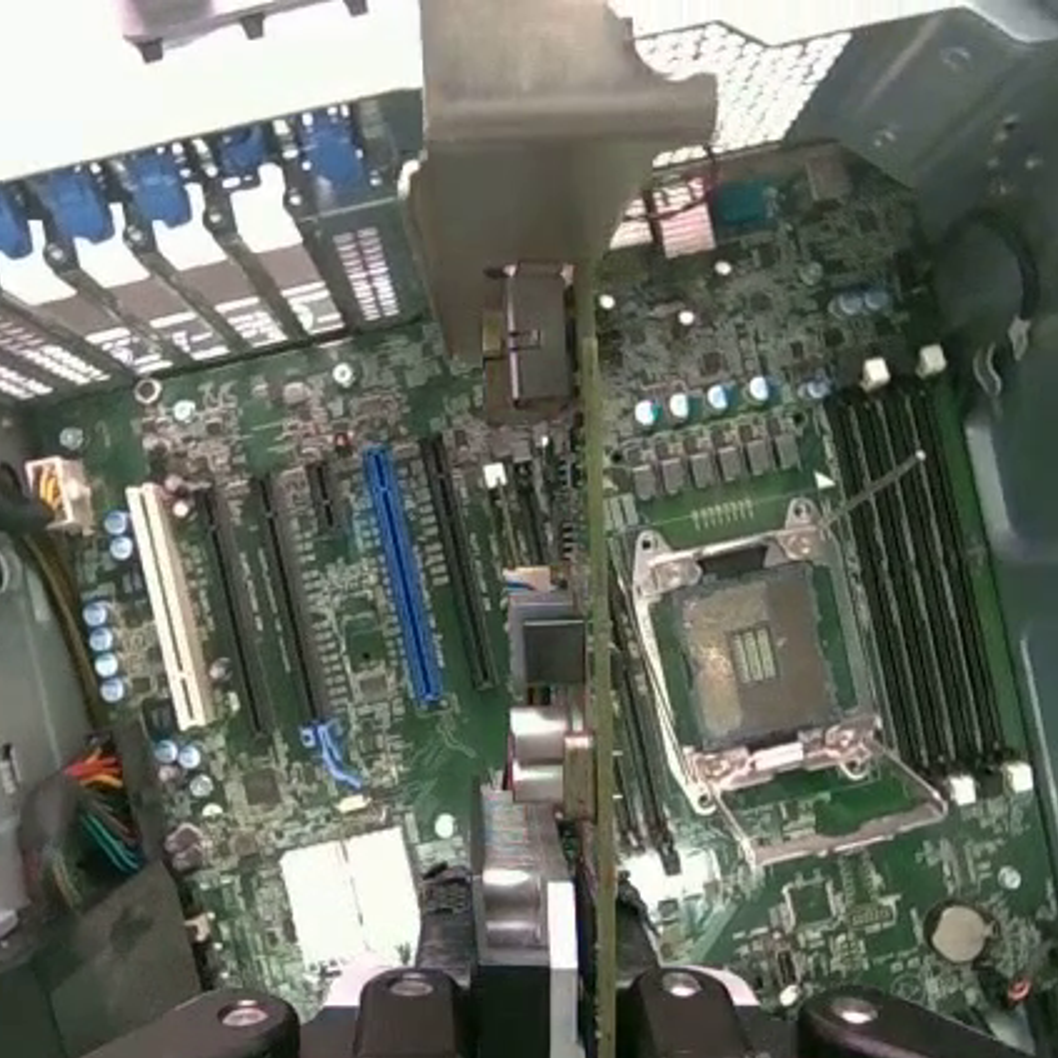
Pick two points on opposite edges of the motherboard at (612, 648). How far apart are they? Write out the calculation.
Actual span ≈ 30.6 cm
Edges: (151, 753), (988, 563)
Span in the image = √((988 − 151)² + (753 − 563)²) = 858 px
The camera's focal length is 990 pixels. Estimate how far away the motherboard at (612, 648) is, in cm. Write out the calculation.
Distance = focal length × actual span / span in the image = 990 × 30.6 / 858 = 35.3 cm
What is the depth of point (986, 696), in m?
0.35
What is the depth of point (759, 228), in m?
0.35
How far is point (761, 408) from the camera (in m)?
0.35
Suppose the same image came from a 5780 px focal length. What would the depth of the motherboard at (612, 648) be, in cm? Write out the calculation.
Distance = focal length × actual span / span in the image = 5780 × 30.6 / 858 = 206.1 cm
